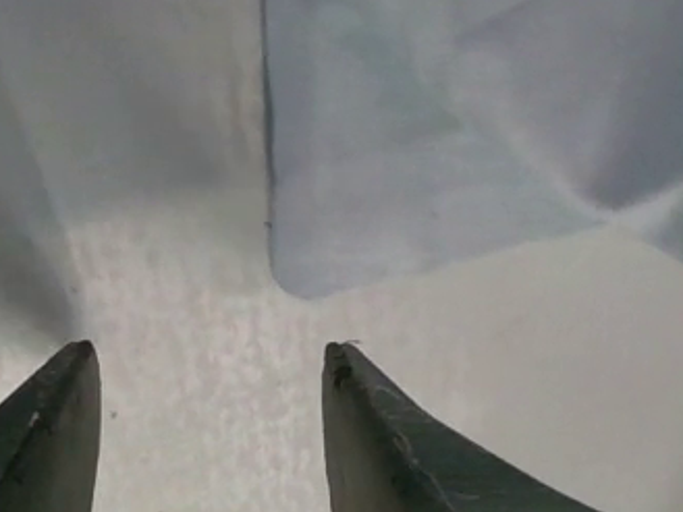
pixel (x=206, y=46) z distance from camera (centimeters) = 13
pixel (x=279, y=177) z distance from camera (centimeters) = 15
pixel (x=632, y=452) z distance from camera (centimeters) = 25
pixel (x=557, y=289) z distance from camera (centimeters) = 20
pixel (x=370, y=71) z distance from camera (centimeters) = 14
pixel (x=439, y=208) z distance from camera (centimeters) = 17
